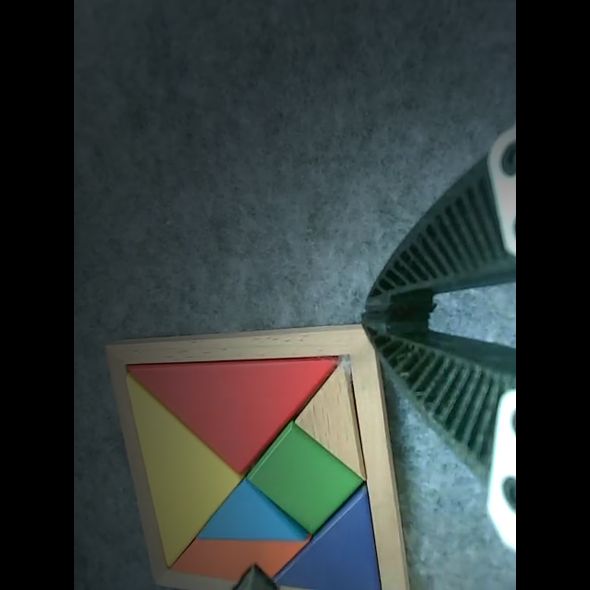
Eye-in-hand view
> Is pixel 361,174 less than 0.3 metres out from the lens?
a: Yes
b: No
a
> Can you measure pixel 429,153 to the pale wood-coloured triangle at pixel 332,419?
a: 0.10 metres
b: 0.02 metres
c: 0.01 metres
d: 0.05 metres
a
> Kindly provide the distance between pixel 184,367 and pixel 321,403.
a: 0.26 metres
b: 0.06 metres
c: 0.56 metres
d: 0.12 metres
b
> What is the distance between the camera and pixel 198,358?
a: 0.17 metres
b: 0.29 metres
a
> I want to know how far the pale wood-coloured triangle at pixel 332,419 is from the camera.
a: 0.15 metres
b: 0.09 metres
a
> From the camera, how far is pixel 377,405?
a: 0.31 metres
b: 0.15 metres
b
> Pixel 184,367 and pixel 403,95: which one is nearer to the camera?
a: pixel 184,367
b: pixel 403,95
b
